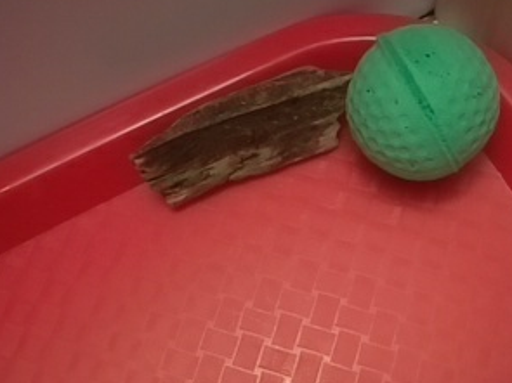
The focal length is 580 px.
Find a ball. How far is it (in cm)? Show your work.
Pixel: (426, 94)
Endpoints: (367, 155), (477, 46)
Size in pixels = sqrt((477 - 367)**2 + (155 - 46)**2) = 155 px
Actual size ~ 3.9 cm
Depth = focal length * actual size / size in pixels = 580 * 3.9 / 155 = 14.6 cm
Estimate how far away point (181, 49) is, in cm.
16.0
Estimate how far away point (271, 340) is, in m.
0.156
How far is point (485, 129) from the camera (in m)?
0.144
